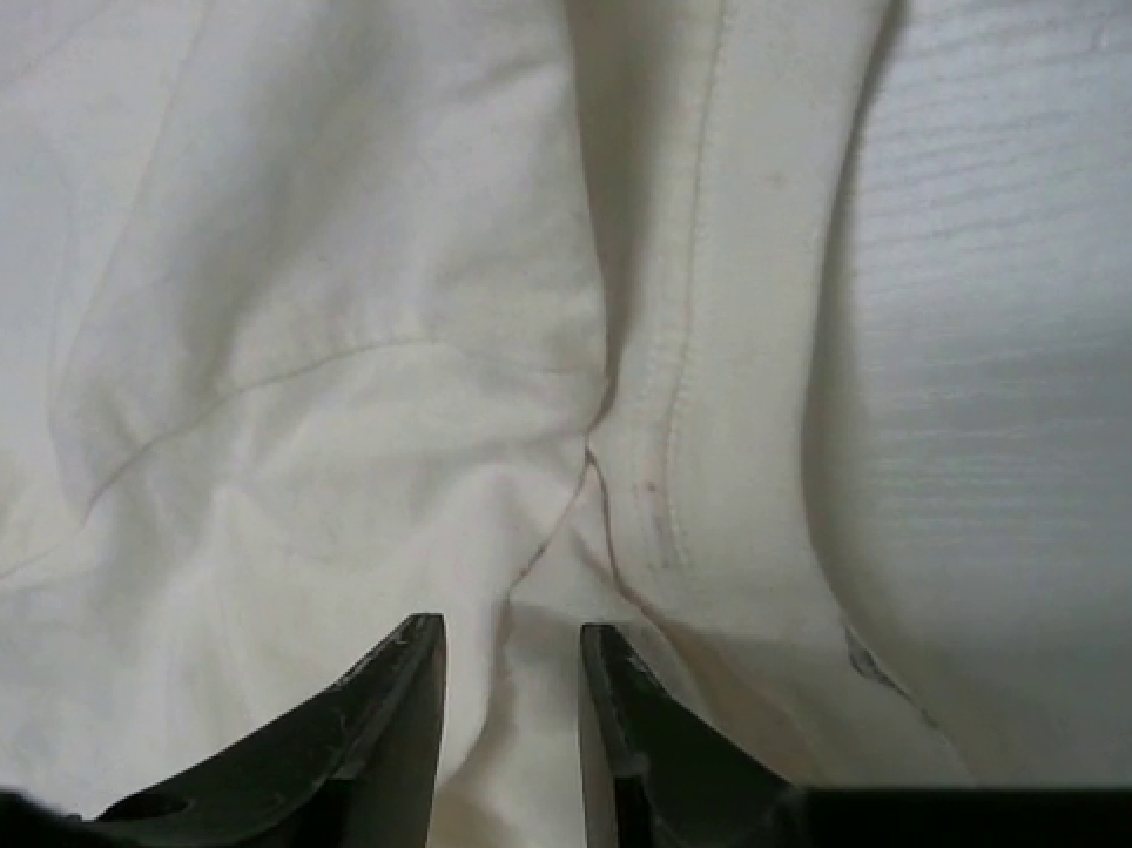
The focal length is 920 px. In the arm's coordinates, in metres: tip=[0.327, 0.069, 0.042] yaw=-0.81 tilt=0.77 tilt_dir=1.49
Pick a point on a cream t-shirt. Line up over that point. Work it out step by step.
Cream t-shirt: at (337, 391)
Going straight down, the gripper lands at: (566, 611)
Gap right in the picture ≈ -0.048 m
Gap up in the picture ≈ 0.036 m
Picture right, in the arm's axes = (cos(yaw), sin(yaw)) = (cos(-0.81), sin(-0.81)) = (0.689, -0.724)
Picture up, in the arm's axes = (-sin(yaw), cos(yaw)) = (0.724, 0.689)
Move = gap right · picture right + gap up · picture up = -0.048 · (0.689, -0.724) + 0.036 · (0.724, 0.689) = (-0.007, 0.060) m
Target = tip + move = (0.327, 0.069) + (-0.007, 0.060) = (0.320, 0.129) m
Length of the move = √((-0.007)² + 0.060²) = 0.060 m
Lined up before the move (within 0.02 m)? 0.060 ≥ 0.02, so no
